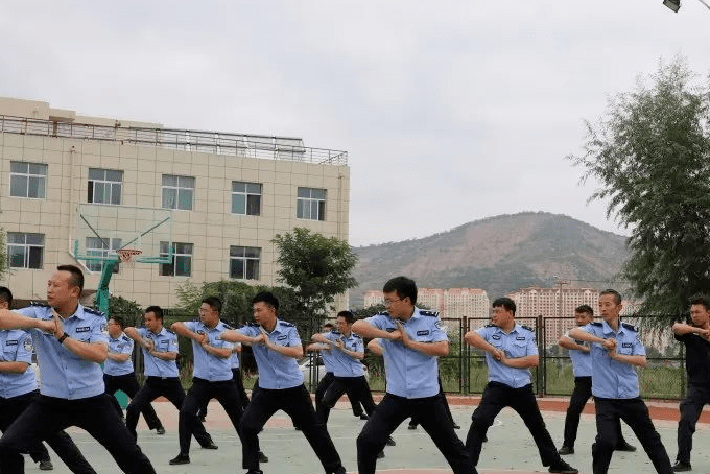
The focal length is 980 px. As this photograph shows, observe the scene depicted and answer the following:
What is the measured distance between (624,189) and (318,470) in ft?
61.2

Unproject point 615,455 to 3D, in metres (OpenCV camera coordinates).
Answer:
(3.41, 2.86, 12.75)

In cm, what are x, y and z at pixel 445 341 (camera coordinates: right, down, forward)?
(75, 87, 809)

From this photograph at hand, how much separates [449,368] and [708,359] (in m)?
14.8

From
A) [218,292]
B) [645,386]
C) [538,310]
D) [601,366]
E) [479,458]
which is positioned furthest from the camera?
[218,292]

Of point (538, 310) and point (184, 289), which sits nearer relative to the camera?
point (538, 310)

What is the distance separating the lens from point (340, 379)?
1451 centimetres

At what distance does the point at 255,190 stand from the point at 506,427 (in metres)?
31.4

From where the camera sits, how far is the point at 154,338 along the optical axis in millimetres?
13299

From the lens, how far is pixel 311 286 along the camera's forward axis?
4000 cm

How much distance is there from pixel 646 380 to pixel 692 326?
12.4 m

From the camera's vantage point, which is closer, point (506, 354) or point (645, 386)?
point (506, 354)

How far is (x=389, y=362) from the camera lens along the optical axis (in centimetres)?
829

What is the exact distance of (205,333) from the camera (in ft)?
37.6

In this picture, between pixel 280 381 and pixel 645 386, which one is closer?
pixel 280 381

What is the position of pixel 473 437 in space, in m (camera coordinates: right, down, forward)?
(1.30, 2.20, 10.69)

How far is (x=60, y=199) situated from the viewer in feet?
145

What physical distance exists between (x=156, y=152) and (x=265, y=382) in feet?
122

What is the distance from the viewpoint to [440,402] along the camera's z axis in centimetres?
823

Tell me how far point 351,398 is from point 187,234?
31906 millimetres

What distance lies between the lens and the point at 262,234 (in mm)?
47737

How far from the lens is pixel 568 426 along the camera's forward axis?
13.3 metres

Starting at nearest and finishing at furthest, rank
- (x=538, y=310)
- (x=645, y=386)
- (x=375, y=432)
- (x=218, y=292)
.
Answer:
(x=375, y=432), (x=645, y=386), (x=538, y=310), (x=218, y=292)
